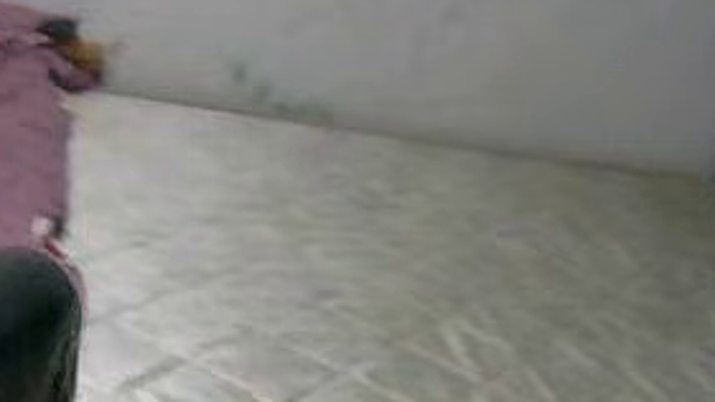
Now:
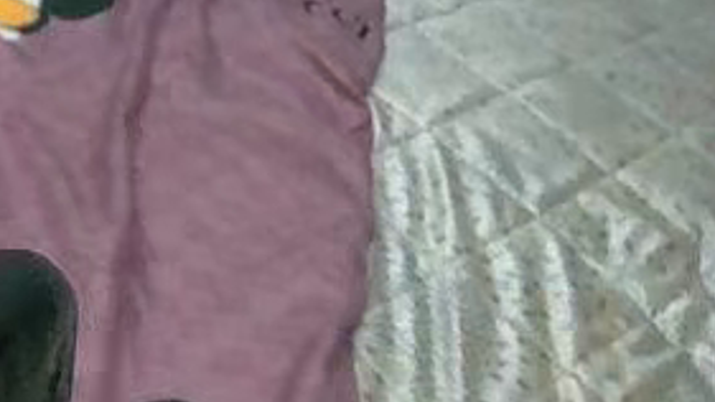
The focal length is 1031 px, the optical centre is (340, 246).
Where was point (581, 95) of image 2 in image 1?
[259, 353]
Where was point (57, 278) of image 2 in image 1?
on the gripper
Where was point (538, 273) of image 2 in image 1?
out of view
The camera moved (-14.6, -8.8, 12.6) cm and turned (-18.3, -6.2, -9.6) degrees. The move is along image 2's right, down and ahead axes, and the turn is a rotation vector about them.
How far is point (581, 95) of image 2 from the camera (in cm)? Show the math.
Same point in image 1: (259, 353)
Lens distortion: small
Corrected for the turn = (259, 353) rotated by (18.3, 6.2, 9.6) degrees = (382, 15)
Shift in x = 382 − 581 = -199 px
Pixels from centre = 382 − 340 = 42 px
Depth = (focal length × move right − pixels from centre × move ahead) ÷ shift = (1031 × (-14.6) − 42 × 12.6) ÷ (-199) = (-15052.6 − 529.2) ÷ (-199) = -15581.8 ÷ (-199) = 78.3 cm
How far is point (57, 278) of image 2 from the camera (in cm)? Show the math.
Same point in image 1: it moves with the camera, so can't triangulate
Depth ≈ 9.7 cm
